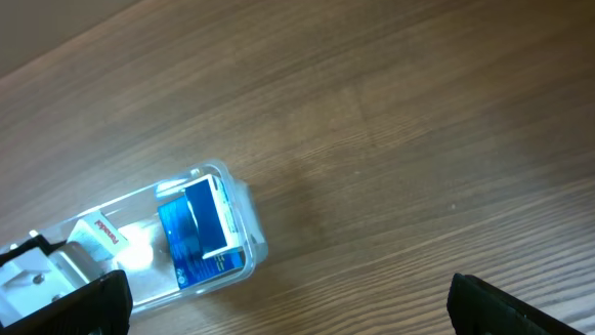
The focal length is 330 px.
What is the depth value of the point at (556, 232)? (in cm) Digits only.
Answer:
36.9
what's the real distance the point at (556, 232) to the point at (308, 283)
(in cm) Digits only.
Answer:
29.0
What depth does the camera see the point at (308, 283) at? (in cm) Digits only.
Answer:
41.6
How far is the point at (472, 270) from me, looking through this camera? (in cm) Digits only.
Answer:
38.0
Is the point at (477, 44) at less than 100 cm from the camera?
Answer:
yep
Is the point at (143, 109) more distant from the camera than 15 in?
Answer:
yep
